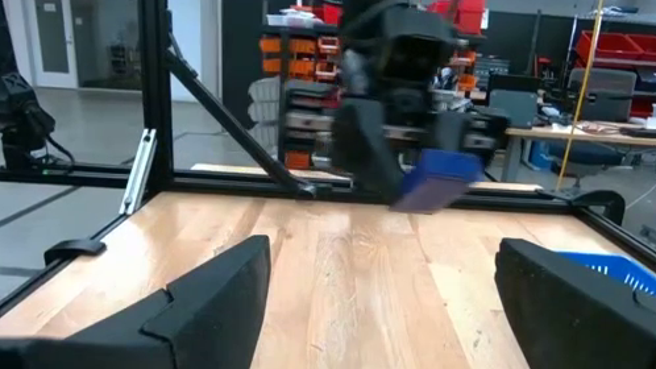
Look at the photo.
| shallower of the point at (409, 185) and the point at (306, 211) | the point at (409, 185) |
| the point at (115, 301) to the point at (409, 185) straight line | 0.34 m |
| the point at (206, 145) distance from viewpoint | 3.56 m |
| the point at (631, 11) camera range | 4.49 m |
| the point at (115, 301) depth (from camera) | 0.43 m |
| far object the point at (646, 7) vs the point at (560, 324) | the point at (646, 7) |
